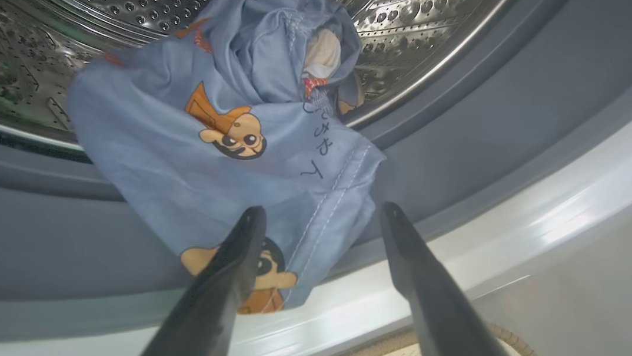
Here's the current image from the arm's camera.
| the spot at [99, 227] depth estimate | 11.3 centimetres |
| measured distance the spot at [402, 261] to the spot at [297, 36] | 12.1 centimetres |
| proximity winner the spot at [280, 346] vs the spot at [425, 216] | The spot at [425, 216] |
